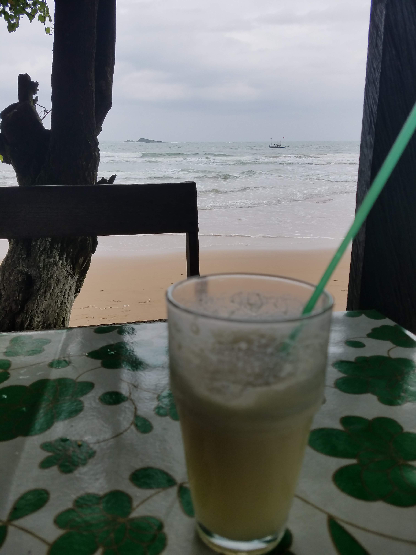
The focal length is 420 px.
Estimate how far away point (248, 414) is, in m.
0.20
